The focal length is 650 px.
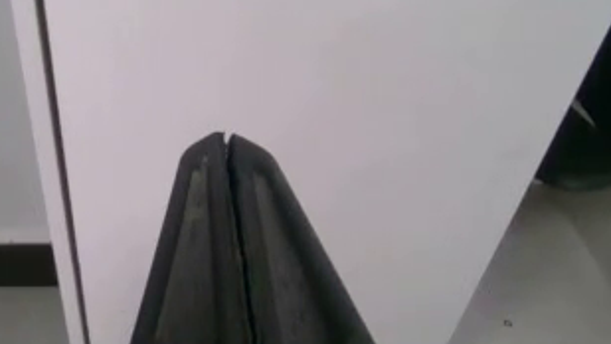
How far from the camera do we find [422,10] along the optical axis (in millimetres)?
293

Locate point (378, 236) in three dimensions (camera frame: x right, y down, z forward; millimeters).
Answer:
(40, 37, 385)

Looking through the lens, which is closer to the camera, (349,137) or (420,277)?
(349,137)

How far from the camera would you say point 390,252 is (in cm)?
39.6

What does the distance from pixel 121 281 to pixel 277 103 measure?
0.154 metres

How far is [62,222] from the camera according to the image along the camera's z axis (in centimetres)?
33.7

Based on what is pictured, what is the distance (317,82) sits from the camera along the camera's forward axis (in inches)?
12.04

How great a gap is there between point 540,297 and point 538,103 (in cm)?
38.2

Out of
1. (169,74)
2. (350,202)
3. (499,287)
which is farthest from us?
(499,287)

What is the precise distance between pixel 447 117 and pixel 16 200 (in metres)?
0.522

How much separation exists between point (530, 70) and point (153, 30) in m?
0.177

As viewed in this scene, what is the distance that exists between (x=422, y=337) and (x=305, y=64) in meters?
0.243

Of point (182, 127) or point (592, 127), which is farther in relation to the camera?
point (592, 127)

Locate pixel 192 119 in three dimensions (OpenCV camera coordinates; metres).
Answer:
(-0.055, -0.025, 0.307)

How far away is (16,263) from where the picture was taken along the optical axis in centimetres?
72.5

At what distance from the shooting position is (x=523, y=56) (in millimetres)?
319

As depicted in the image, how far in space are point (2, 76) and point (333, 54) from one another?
41.0 cm

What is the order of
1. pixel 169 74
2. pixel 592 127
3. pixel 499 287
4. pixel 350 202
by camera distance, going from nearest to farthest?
1. pixel 169 74
2. pixel 350 202
3. pixel 592 127
4. pixel 499 287

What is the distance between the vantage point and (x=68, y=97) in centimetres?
28.5

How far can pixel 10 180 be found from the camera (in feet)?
2.154

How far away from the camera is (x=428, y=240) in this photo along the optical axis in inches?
15.54

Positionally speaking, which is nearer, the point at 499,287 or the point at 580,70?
the point at 580,70

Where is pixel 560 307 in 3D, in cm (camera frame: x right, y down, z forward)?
(23.6, 13.0, 66.8)
